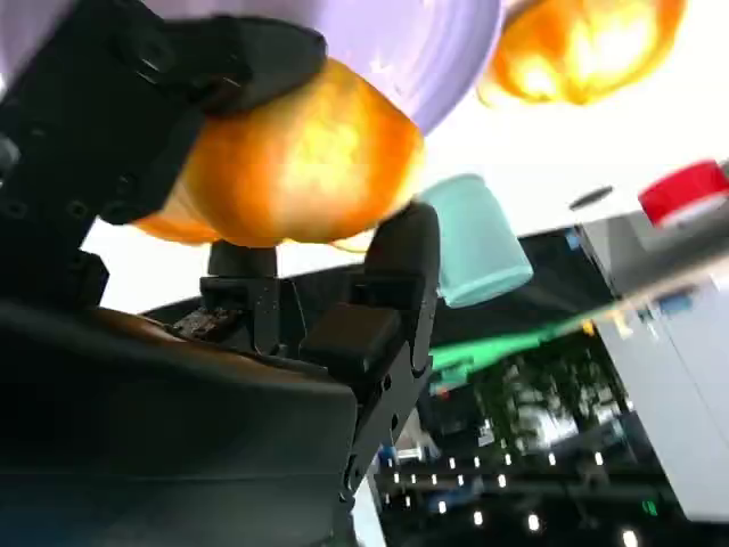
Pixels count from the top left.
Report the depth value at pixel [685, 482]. Around 7.1 feet
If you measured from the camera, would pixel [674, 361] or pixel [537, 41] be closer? Pixel [537, 41]
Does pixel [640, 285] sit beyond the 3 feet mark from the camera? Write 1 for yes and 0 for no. 1
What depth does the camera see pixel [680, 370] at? Around 6.7 feet
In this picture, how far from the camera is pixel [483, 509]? Around 13.2 feet
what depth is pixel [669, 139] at Around 1.4 feet
